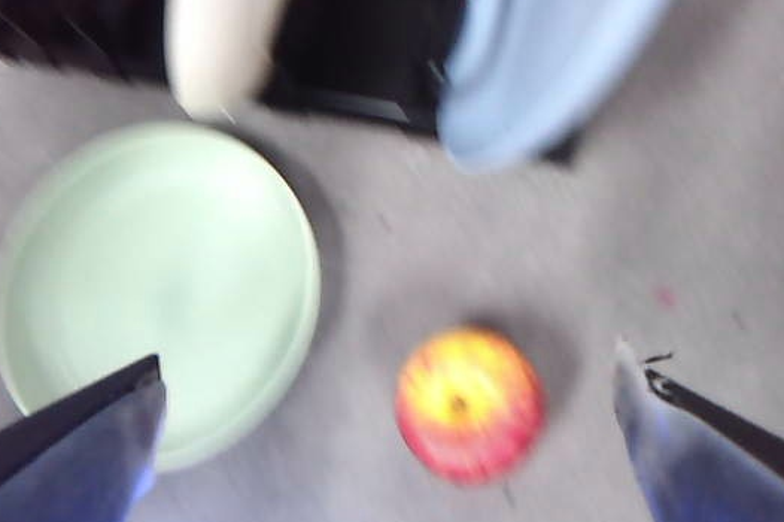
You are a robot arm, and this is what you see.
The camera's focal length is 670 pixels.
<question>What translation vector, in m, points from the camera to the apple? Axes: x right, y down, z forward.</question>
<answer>0.034, 0.069, 0.303</answer>
